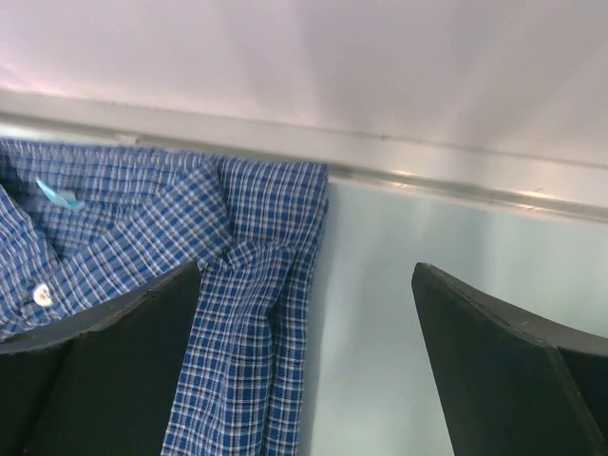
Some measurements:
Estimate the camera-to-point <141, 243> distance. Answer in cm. 25.6 cm.
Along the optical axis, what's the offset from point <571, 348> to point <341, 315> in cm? 14.3 cm.
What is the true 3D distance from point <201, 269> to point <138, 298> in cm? 13.4 cm.
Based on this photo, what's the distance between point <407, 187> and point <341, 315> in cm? 8.5 cm.
